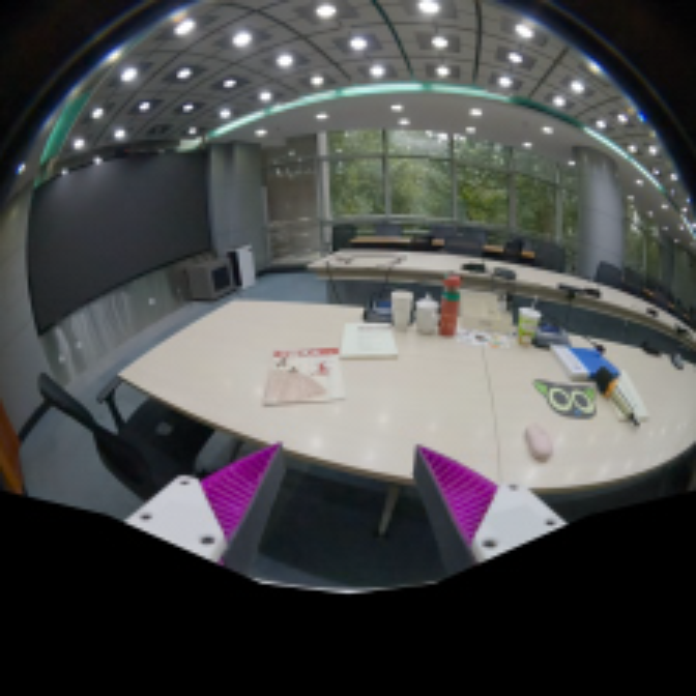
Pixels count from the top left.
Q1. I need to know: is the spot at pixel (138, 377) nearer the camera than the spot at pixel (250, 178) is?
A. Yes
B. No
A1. A.

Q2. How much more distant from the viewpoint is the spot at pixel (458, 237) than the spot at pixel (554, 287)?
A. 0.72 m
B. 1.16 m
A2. B.

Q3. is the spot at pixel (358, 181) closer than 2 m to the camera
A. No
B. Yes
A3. A.

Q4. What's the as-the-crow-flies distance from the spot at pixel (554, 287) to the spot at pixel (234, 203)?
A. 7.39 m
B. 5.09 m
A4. B.

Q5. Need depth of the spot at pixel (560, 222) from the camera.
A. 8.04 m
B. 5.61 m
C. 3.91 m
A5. C.

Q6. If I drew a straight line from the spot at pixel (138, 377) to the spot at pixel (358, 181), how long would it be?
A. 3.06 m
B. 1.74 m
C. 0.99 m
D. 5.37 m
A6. D.

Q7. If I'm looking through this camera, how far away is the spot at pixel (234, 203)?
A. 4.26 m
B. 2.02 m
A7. A.

